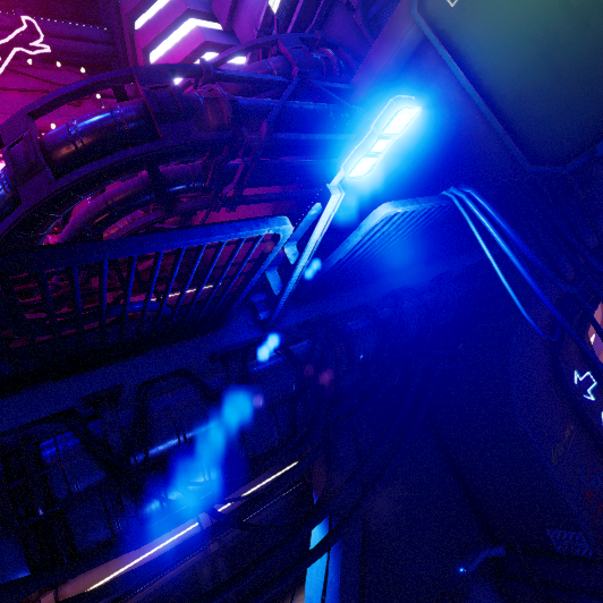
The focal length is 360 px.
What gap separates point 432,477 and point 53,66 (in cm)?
2558

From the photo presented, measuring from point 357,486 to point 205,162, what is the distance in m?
9.35

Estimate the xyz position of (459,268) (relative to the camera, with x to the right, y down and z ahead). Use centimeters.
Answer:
(345, -73, 803)

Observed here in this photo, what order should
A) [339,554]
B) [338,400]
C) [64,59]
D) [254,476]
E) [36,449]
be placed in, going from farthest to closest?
1. [64,59]
2. [339,554]
3. [338,400]
4. [254,476]
5. [36,449]

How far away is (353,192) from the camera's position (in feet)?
40.2

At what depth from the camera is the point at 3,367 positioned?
3.49 m

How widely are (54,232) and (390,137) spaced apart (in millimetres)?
11189

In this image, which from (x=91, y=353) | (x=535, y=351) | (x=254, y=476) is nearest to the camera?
(x=91, y=353)

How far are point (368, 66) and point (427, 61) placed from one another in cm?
169

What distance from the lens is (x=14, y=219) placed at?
22.6ft

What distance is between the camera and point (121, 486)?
4.50 metres

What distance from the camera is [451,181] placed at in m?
9.56

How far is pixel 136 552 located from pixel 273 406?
34.3 ft

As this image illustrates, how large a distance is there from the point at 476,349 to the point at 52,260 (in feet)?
34.1

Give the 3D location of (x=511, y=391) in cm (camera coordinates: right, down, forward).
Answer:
(552, 238, 967)

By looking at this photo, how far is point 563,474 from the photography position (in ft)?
31.4

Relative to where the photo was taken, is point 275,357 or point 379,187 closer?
point 275,357

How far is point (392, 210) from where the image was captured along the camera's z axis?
145 inches

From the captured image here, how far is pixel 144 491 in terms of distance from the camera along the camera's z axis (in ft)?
13.7

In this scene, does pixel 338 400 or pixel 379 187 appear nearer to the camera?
pixel 338 400

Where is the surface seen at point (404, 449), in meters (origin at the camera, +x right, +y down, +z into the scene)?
(2.07, 3.00, 7.40)

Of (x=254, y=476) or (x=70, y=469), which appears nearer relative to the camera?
(x=70, y=469)

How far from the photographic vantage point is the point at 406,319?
26.0 feet
